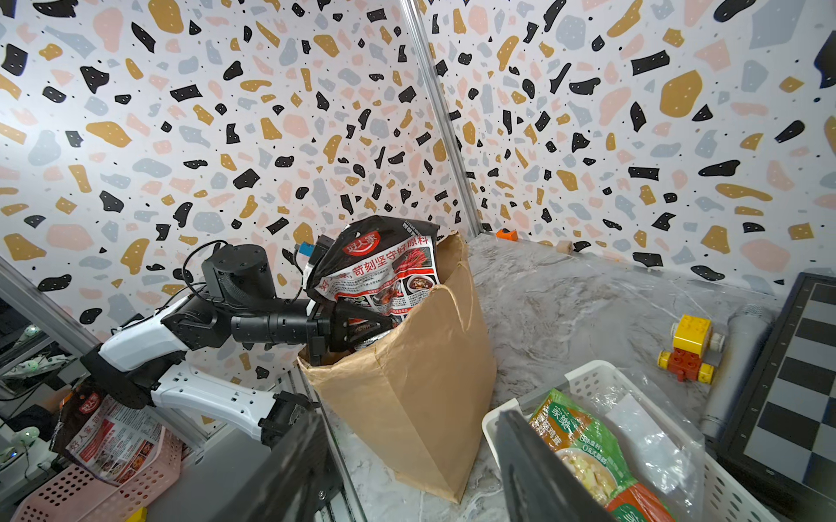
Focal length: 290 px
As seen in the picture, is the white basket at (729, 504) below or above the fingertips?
Below
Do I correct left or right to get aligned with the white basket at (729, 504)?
Right
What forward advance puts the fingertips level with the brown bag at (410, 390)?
Roughly 0.191 meters
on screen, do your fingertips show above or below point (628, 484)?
Above
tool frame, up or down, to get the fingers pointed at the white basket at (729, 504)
Down
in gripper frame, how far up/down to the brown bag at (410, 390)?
Down: 0.205 meters
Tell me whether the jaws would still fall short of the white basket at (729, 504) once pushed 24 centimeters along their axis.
Nope
